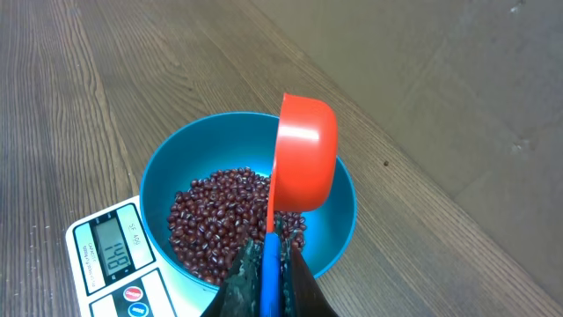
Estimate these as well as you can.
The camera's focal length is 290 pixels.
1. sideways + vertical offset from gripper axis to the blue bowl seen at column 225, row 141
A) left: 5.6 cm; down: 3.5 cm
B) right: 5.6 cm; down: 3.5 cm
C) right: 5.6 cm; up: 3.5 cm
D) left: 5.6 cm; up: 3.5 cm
A
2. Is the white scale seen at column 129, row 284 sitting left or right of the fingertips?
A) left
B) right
A
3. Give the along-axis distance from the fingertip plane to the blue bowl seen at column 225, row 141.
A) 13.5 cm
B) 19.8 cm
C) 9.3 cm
B
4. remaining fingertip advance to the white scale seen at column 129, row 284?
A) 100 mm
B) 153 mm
A
